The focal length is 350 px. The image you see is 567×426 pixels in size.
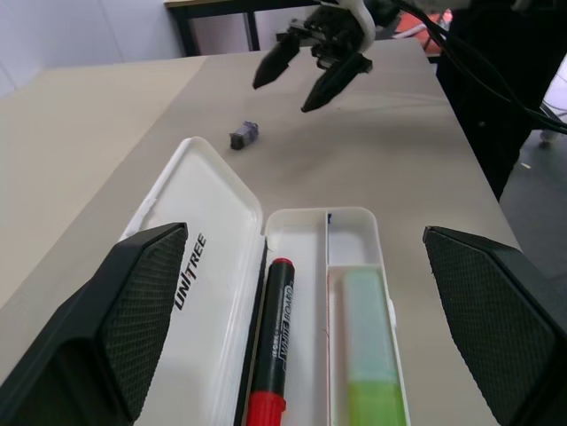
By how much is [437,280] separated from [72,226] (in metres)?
0.341

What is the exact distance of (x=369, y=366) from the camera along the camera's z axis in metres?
0.195

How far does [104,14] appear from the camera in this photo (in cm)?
80.7

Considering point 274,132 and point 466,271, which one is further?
point 274,132

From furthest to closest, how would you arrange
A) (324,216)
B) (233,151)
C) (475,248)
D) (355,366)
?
(233,151)
(324,216)
(355,366)
(475,248)

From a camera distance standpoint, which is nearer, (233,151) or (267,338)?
(267,338)

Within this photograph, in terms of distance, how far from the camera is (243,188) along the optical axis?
27.5 cm

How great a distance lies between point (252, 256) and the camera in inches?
10.06

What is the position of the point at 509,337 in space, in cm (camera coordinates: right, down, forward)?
(4.3, 2.3, 6.5)

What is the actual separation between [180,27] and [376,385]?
107.2 centimetres

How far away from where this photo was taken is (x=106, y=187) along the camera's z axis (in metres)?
0.380

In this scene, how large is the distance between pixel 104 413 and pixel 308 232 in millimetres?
232

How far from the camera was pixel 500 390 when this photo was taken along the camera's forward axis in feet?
0.222

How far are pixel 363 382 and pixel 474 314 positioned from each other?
131mm

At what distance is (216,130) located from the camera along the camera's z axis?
0.451 meters

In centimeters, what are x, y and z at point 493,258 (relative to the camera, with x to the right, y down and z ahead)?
(4.3, 0.9, 7.2)

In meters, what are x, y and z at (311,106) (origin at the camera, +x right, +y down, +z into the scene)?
(0.026, -0.102, 0.330)

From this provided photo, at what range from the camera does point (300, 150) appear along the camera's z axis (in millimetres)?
390

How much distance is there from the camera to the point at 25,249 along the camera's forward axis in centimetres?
31.4

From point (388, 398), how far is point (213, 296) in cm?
11.0

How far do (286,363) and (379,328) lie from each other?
0.060 meters

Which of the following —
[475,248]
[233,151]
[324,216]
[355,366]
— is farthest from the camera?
[233,151]

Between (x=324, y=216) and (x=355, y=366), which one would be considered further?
(x=324, y=216)
